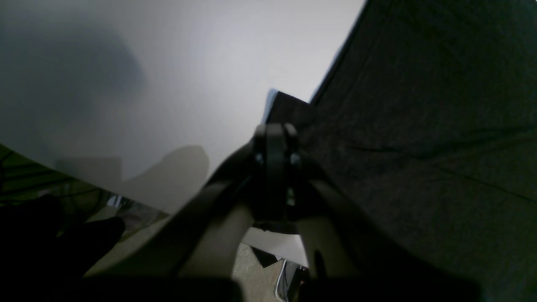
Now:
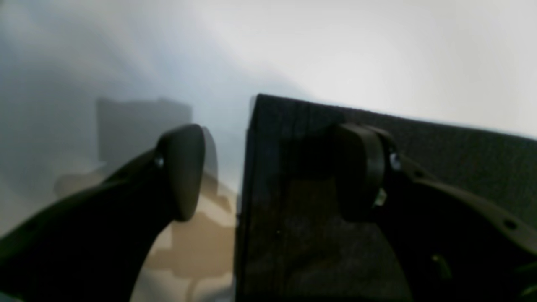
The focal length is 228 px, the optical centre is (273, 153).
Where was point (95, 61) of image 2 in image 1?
out of view
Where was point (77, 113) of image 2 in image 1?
out of view
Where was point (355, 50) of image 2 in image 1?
out of view
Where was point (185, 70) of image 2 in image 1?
out of view
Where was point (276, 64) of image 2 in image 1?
out of view
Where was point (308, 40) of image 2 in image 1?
out of view
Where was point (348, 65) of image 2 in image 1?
out of view
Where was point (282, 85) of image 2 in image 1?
out of view
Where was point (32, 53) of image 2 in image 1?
out of view
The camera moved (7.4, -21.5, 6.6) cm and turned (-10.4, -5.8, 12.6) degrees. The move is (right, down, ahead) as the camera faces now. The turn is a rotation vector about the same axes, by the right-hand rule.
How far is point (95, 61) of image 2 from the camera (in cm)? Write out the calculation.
In image 1: out of view, so can't triangulate
Depth ≈ 10.9 cm
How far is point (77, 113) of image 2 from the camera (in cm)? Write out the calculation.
In image 1: out of view, so can't triangulate
Depth ≈ 11.5 cm
